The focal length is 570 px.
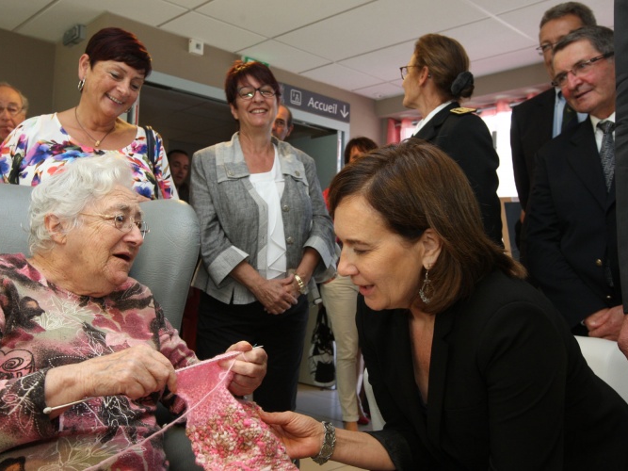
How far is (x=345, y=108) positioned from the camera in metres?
6.25

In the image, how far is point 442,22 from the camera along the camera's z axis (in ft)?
14.7

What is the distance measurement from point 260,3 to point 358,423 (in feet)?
9.57

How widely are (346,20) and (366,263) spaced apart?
3699 millimetres

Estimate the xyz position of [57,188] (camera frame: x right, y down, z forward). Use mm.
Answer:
(-597, -109, 1318)

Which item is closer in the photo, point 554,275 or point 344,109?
point 554,275

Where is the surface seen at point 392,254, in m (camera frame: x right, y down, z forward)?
(0.15, 0.04, 1.13)

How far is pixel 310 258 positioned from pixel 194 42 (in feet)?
10.6

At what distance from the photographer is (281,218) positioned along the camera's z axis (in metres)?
2.17

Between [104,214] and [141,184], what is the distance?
19.9 inches

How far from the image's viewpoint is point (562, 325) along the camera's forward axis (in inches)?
43.5

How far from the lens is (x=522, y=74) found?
567 cm

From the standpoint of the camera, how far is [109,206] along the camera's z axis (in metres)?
1.33

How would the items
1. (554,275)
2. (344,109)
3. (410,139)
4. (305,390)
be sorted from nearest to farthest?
1. (410,139)
2. (554,275)
3. (305,390)
4. (344,109)

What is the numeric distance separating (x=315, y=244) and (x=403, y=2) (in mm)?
2639

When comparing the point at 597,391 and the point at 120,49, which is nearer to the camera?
the point at 597,391

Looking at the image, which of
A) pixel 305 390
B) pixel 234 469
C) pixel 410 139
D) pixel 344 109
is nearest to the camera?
pixel 234 469

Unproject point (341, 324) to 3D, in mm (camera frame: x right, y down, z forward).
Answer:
(149, 488, 3165)

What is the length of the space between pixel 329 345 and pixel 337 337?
37 cm

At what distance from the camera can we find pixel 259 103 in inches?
88.0

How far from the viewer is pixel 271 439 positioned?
1105 millimetres

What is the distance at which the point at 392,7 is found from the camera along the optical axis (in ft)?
13.8

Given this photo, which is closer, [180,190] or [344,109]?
[180,190]
